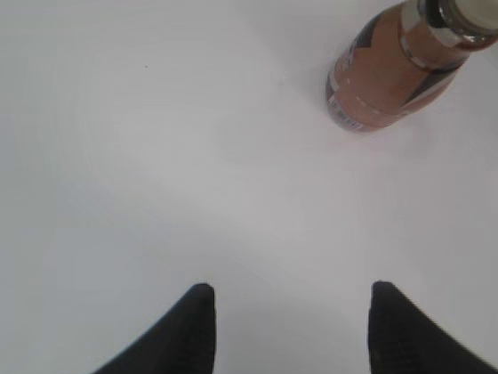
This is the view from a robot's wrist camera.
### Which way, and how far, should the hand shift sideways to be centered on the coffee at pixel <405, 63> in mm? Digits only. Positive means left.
-54

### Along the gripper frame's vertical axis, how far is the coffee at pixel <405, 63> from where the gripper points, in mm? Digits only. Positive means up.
58

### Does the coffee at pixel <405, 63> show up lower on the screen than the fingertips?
no

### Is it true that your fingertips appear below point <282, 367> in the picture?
no

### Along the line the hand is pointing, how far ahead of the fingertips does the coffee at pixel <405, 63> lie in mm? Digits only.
117

